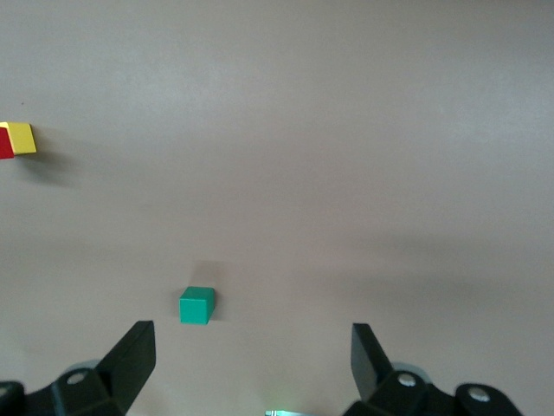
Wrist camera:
depth from camera for the point at [88, 235]
Answer in a sentence.
The distance between the camera and the point at [88, 235] comes out to 619mm.
Please tell me the depth of the point at [347, 175] as seen from the camera. Answer in a sentence.
The point at [347, 175] sits 574mm from the camera.
What's the range from the camera to the point at [344, 192]? Answer in a sentence.
Relative to the camera, the point at [344, 192] sits at a depth of 580mm.
